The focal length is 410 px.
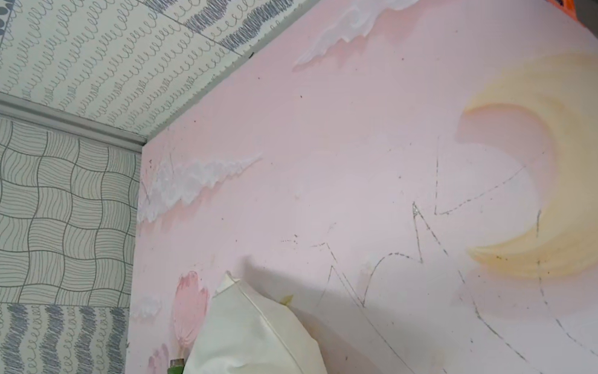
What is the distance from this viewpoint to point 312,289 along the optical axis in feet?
1.406

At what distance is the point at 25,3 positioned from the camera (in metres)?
0.595

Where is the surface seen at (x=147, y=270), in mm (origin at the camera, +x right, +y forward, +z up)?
(-286, 779, -151)

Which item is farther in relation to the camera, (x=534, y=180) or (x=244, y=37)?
(x=244, y=37)

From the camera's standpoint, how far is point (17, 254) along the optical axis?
76.5 cm

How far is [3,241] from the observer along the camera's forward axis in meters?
0.758

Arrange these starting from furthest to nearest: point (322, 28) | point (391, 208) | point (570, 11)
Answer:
point (322, 28), point (391, 208), point (570, 11)

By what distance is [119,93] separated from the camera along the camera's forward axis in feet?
2.593

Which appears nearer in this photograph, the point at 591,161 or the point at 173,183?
the point at 591,161

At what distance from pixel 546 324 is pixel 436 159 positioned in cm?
15.0

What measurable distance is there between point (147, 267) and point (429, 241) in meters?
0.600

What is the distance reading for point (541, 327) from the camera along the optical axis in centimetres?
25.4

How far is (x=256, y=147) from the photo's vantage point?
56.8cm

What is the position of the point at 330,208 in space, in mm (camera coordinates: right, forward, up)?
(35, 432, -23)

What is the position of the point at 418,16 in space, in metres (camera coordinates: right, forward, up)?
(0.115, 0.396, 0.147)

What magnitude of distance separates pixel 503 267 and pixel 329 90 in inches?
10.69

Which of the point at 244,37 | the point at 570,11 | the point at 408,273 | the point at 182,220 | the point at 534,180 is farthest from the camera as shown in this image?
the point at 182,220

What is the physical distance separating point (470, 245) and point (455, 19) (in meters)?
0.187

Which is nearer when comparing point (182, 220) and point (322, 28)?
point (322, 28)

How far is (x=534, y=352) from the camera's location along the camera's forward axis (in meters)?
0.253

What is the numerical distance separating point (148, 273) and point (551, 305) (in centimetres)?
68.3

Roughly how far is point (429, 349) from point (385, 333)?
46mm

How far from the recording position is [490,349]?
10.81 inches
